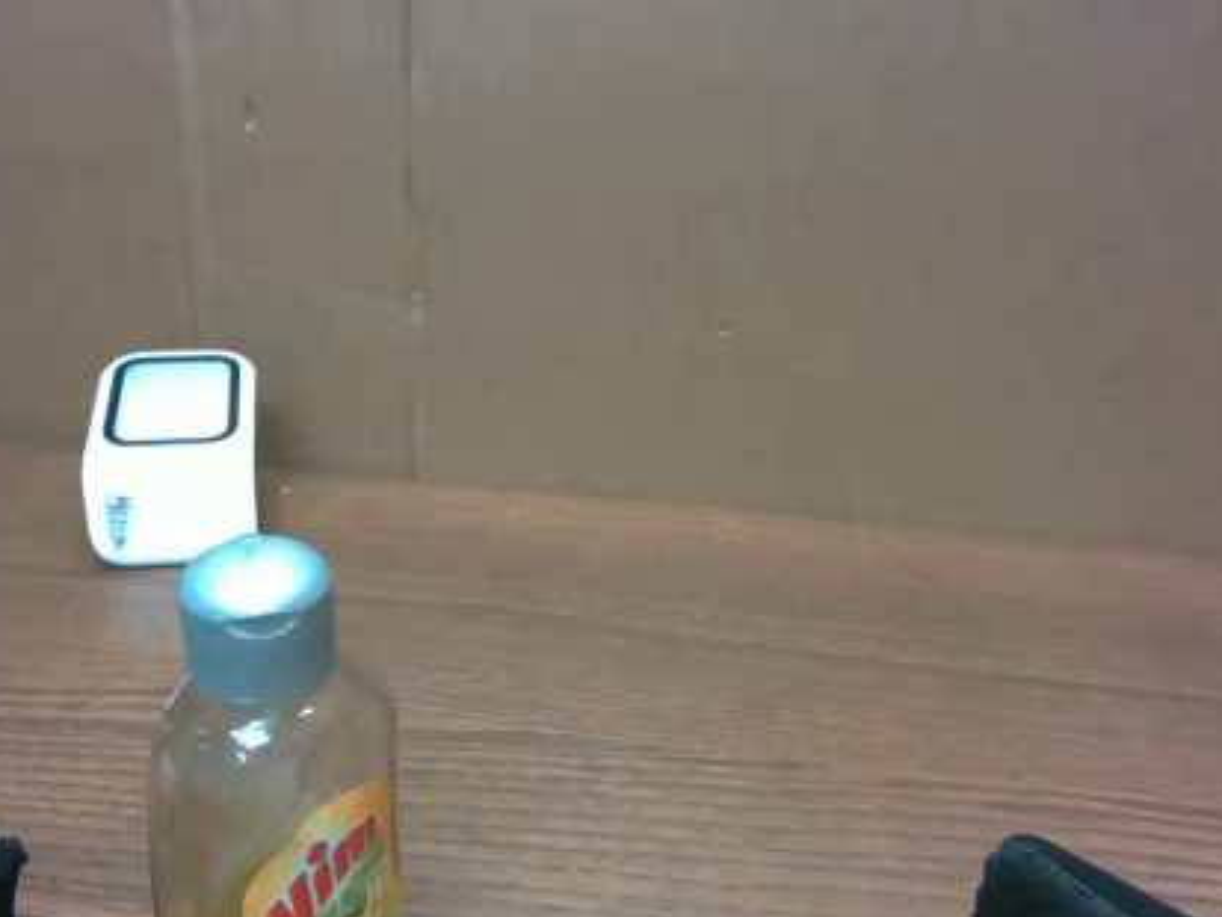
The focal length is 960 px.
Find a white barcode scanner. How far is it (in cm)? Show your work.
Pixel: (170, 504)
Edge pixels: (83, 459), (251, 455)
Size in the image = sqrt((251 - 83)^2 + (459 - 455)^2) = 168 px
Physical size: about 8.8 cm
Distance = focal length * physical size / size in the image = 960 * 8.8 / 168 = 50.3 cm
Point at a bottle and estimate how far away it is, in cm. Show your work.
Pixel: (276, 743)
Edge pixels: (153, 808), (392, 796)
Size in the image = sqrt((392 - 153)^2 + (808 - 796)^2) = 239 px
Physical size: about 5.2 cm
Distance = focal length * physical size / size in the image = 960 * 5.2 / 239 = 20.9 cm
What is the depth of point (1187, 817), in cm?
37.3
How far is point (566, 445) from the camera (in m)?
0.627
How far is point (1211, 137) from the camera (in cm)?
49.5
